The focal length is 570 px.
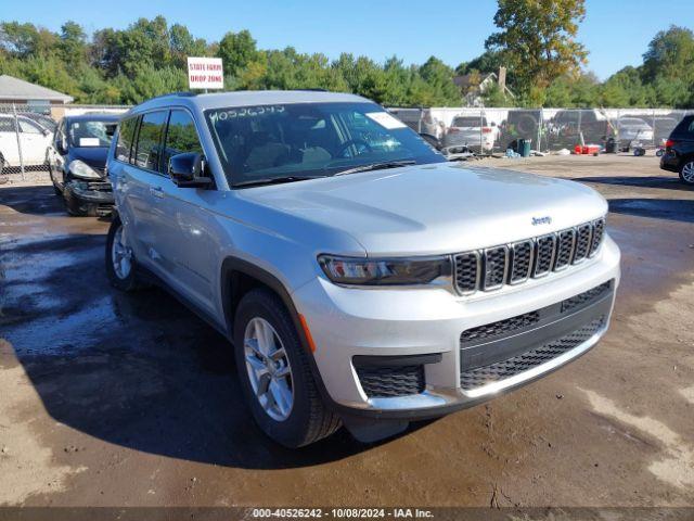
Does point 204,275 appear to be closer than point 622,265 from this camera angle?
Yes

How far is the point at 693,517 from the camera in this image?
258cm

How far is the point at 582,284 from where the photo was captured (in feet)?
9.67

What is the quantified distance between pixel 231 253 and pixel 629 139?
28424 mm

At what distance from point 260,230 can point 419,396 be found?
1147mm

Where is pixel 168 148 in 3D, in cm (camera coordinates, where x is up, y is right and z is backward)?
(85, -135, -431)

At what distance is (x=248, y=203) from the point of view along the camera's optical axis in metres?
3.12

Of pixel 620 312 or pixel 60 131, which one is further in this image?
pixel 60 131

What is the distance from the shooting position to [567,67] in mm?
39625

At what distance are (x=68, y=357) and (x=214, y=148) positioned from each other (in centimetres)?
209

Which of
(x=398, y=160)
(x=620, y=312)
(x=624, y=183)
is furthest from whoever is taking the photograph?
(x=624, y=183)

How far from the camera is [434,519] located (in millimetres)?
2594

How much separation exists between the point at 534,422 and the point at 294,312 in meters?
1.68

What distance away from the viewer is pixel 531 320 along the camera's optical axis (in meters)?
2.73

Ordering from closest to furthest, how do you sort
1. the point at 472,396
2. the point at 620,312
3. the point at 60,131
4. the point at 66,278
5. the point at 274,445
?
the point at 472,396 < the point at 274,445 < the point at 620,312 < the point at 66,278 < the point at 60,131

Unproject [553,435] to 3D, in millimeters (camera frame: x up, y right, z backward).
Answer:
(-989, 1166, -3229)

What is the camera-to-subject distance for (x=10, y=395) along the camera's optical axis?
380 centimetres

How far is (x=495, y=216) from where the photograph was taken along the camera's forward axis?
2.66 meters

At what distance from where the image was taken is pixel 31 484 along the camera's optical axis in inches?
114

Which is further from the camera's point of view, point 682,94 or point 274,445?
point 682,94

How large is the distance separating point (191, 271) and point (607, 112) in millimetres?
29686

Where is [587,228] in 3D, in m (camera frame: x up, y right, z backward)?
(0.17, 1.29, -3.08)

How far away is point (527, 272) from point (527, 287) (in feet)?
0.22
